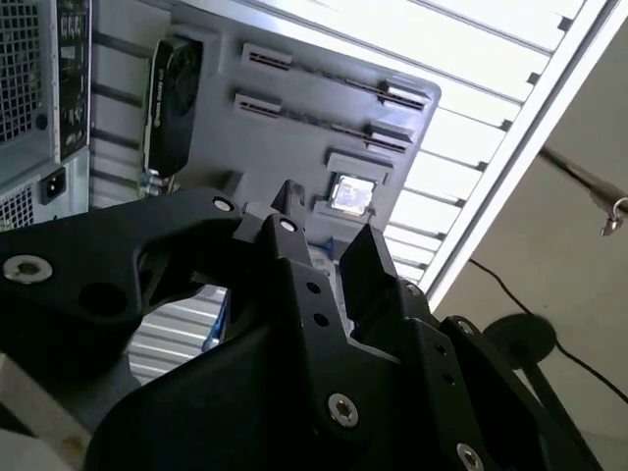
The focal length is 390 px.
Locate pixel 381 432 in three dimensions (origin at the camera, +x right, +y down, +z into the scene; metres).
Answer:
(0.012, 0.035, 0.069)

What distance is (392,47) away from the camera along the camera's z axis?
29.9cm

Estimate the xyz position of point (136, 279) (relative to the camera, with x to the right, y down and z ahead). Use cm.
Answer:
(-3.2, 0.8, 7.1)

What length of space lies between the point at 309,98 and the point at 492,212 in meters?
0.206

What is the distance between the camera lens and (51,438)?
5.7cm

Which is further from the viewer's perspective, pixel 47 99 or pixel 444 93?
pixel 444 93

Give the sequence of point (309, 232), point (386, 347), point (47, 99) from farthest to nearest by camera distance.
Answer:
point (309, 232), point (47, 99), point (386, 347)

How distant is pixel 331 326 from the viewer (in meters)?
0.079

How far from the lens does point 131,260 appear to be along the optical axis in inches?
2.90

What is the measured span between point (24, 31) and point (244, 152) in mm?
164

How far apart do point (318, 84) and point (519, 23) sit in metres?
0.159

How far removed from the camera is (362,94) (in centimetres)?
31.1

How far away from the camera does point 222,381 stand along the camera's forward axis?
0.212 feet

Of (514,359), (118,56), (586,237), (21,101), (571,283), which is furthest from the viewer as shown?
(514,359)

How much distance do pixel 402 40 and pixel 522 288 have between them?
137.8 centimetres

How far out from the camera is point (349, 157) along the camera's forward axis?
330mm

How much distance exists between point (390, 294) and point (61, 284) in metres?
0.081

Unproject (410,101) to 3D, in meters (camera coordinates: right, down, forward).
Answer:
(0.077, -0.105, 0.304)

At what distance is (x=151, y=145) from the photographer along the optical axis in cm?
26.0

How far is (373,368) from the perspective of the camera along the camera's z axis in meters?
0.082

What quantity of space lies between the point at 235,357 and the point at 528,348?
5.915 ft

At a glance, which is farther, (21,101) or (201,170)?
(201,170)
